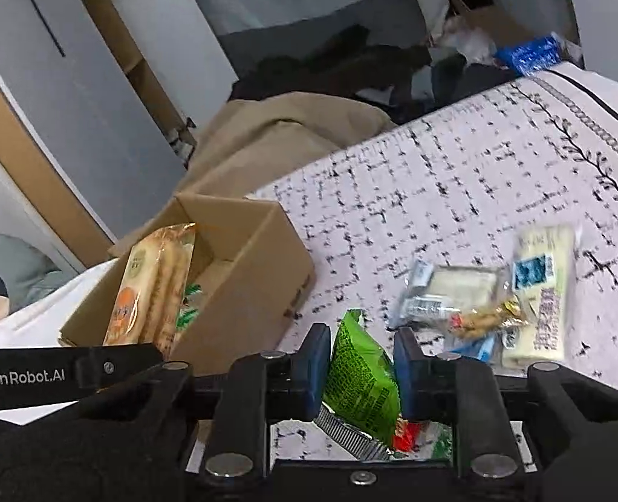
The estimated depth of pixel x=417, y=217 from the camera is 17.1in.
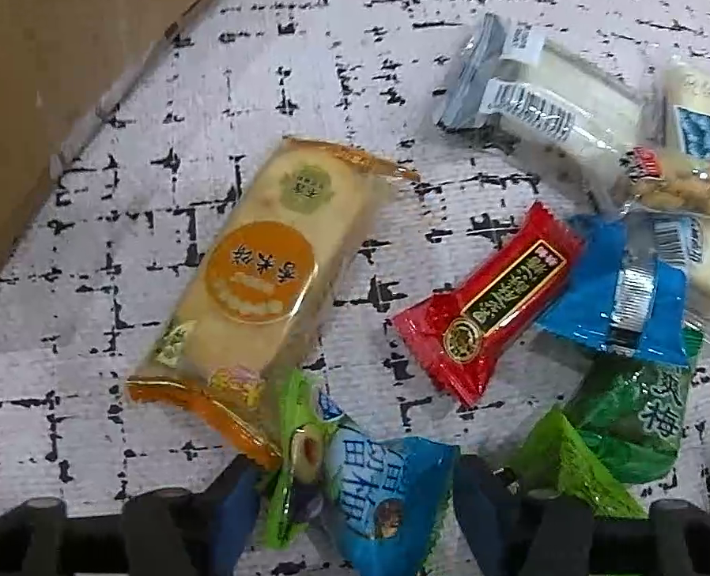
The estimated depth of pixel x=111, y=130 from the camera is 8.0in.
